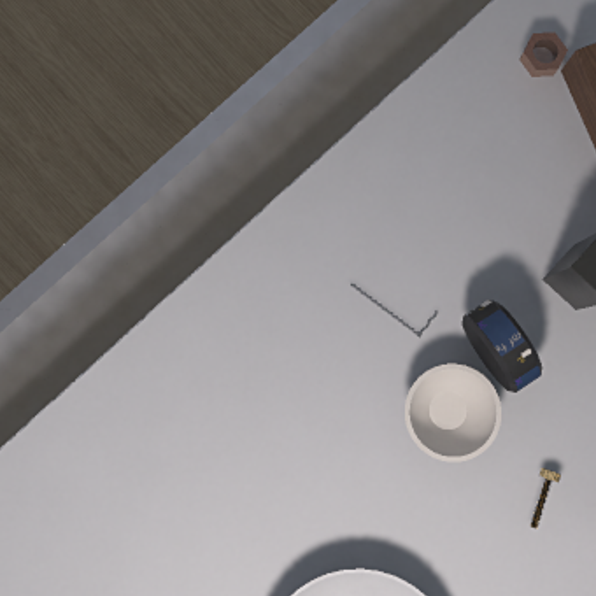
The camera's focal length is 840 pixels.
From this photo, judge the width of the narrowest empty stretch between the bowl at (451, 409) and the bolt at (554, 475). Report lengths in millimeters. 65
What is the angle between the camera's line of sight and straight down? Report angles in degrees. 6
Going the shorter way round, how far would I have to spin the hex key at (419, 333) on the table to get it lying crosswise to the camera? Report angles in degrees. 37
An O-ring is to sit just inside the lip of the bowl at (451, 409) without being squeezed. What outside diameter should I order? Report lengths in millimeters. 80
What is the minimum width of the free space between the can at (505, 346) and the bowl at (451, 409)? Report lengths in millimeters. 10
